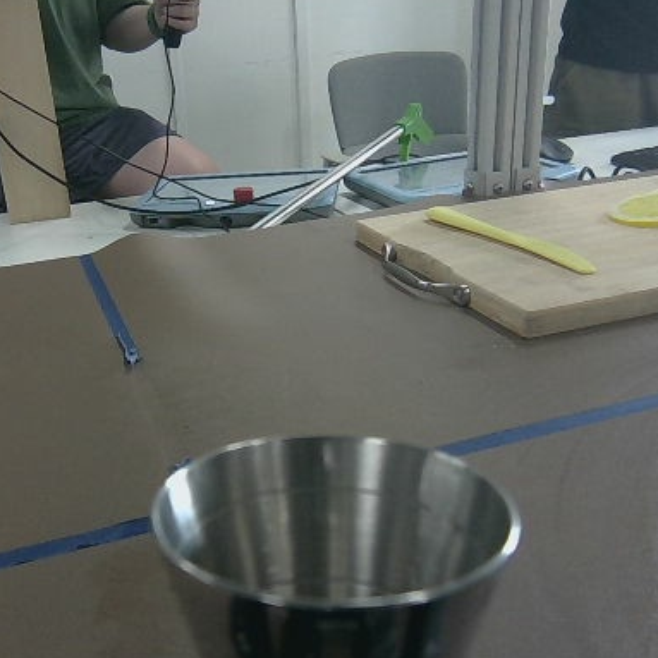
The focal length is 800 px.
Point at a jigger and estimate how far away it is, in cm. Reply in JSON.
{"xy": [335, 562], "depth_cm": 21.5}
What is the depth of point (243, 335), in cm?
48.5
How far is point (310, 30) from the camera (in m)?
2.597
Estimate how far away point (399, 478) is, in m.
0.218
